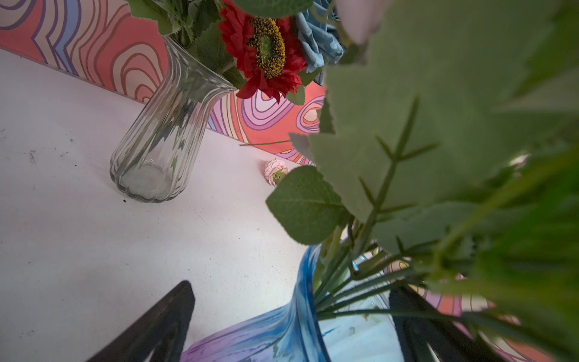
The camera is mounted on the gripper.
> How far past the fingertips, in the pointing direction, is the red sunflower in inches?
5.8 inches.
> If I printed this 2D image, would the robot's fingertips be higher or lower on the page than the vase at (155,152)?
Lower.
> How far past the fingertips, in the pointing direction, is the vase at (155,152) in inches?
7.6 inches.
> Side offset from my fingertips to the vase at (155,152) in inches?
Left by 7.0 inches.
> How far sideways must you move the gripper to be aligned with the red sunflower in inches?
Left by 1.0 inches.
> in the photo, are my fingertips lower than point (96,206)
Yes.
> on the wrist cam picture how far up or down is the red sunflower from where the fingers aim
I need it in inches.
Up by 4.2 inches.
